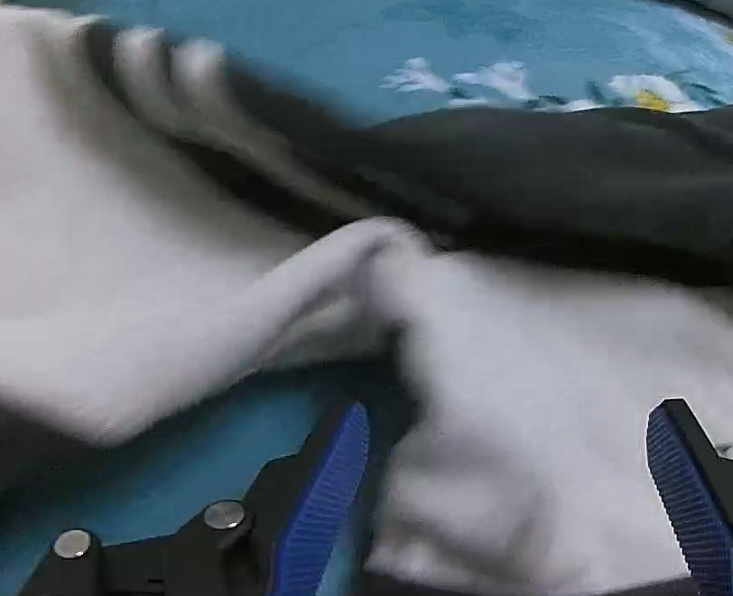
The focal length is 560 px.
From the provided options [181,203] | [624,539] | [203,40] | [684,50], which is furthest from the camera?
[684,50]

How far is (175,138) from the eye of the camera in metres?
0.180

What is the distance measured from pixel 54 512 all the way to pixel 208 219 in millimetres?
108

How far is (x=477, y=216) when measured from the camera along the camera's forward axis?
18.1cm

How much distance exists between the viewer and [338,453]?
102 millimetres

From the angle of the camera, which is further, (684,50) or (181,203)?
(684,50)

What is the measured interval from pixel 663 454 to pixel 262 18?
286 millimetres

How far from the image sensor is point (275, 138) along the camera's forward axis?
17.0cm

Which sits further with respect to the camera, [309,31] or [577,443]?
[309,31]

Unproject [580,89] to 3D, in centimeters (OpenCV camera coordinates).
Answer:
(12.4, -12.4, 29.6)

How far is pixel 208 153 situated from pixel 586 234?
0.447ft

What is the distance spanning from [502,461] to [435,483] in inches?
0.77

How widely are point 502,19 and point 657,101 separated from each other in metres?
0.116

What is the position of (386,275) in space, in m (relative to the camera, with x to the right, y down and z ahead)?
(0.006, -0.006, 0.163)

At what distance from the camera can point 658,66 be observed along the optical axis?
328 mm

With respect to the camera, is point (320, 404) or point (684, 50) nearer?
point (320, 404)

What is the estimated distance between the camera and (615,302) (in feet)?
0.654

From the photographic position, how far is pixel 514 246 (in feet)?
0.642

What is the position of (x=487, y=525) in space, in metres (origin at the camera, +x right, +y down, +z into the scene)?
(0.030, 0.063, 0.142)

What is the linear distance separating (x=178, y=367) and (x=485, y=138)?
0.387 ft

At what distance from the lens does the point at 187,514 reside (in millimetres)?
153

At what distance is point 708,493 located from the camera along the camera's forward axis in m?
0.073

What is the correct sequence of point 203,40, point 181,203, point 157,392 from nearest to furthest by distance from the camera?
point 157,392 < point 181,203 < point 203,40
